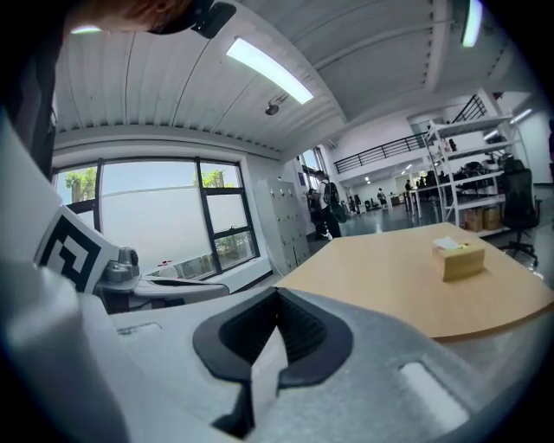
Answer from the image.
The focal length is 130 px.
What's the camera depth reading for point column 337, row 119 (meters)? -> 2.17
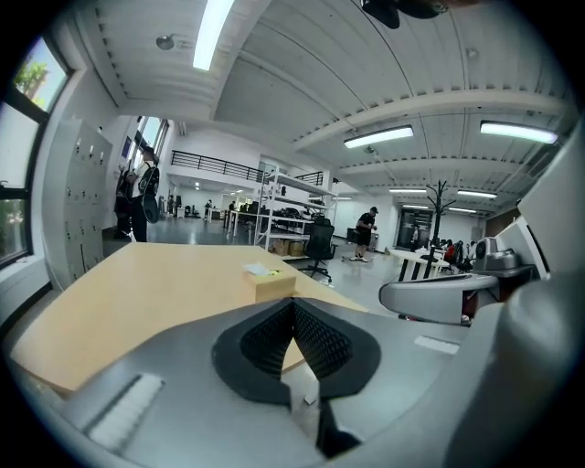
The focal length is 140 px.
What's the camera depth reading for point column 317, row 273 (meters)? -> 2.78
